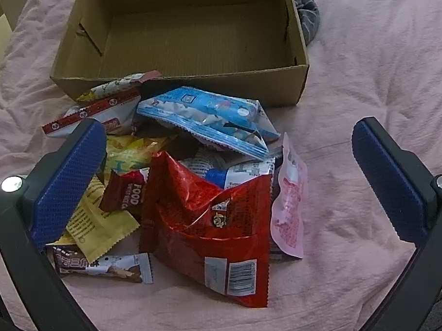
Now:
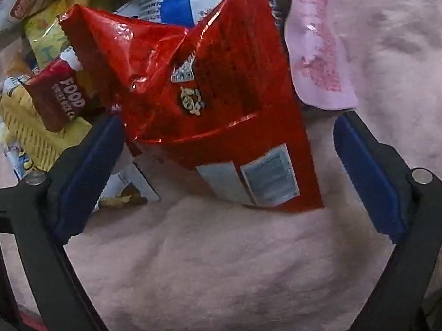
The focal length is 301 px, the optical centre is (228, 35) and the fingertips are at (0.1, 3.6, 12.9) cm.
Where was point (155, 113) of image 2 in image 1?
[196, 221]
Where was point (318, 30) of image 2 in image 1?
[290, 210]
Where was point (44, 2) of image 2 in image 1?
[121, 131]
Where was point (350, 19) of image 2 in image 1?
[312, 212]
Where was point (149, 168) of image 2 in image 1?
[154, 262]
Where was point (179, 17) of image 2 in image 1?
[216, 181]
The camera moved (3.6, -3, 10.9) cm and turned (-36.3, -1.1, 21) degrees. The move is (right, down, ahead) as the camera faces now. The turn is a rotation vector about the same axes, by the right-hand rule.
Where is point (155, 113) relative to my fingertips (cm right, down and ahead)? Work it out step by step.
Same point in image 1: (196, 221)
Lens distortion: too large to triangulate
Depth ~ 10.6 cm
Right of the camera ~ -2.7 cm
Down from the camera ~ 2.9 cm
From the fingertips = (right, down, depth) - fingertips = (-2.7, 2.9, 10.6) - (0.1, 3.6, 12.9) = (-2.8, -0.7, -2.3) cm
Between the fingers? maybe
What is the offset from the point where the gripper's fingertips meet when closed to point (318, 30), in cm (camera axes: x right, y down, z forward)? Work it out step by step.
Same point in image 1: (290, 210)
Lens distortion: too large to triangulate
Depth ~ 14.2 cm
Right of the camera ~ 4.4 cm
Down from the camera ~ -0.2 cm
From the fingertips = (right, down, depth) - fingertips = (4.4, -0.2, 14.2) - (0.1, 3.6, 12.9) = (4.3, -3.8, 1.3) cm
Between the fingers? no
